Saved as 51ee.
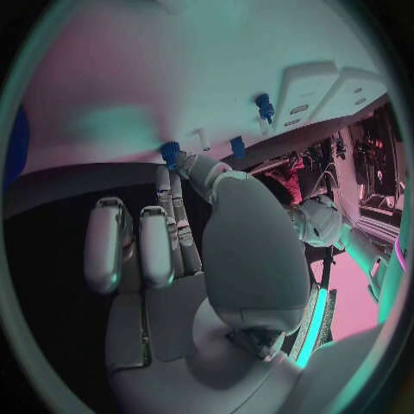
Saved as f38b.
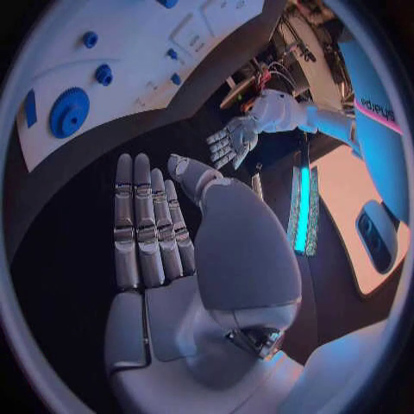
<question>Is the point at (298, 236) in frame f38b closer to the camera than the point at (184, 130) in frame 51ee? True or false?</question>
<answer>false</answer>
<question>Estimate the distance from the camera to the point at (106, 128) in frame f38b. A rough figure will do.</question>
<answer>18 centimeters</answer>
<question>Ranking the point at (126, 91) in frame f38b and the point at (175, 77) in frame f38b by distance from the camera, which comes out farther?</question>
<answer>the point at (175, 77) in frame f38b</answer>
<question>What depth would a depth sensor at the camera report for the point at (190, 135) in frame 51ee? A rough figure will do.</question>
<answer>12 centimeters</answer>
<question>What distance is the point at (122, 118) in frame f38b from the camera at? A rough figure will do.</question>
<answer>20 centimeters</answer>
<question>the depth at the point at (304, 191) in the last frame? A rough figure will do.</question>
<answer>44 centimeters</answer>
